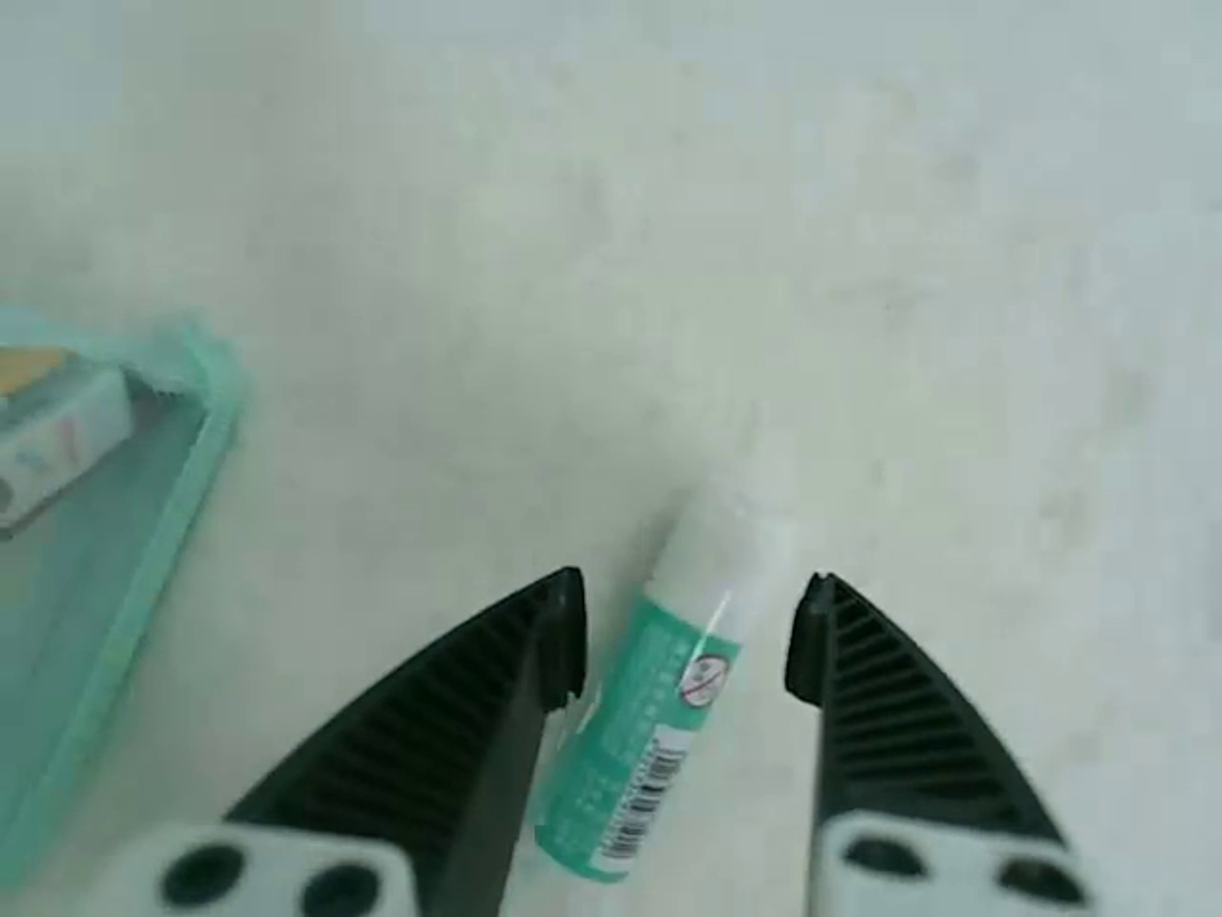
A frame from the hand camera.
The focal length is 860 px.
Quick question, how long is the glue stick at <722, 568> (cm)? 7.8 centimeters.
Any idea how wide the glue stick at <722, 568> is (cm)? 2.0 centimeters.
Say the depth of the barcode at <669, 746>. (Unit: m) 0.159 meters.
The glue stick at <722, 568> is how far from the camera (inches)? 6.1 inches.
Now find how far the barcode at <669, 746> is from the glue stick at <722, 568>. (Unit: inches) 1.4 inches.
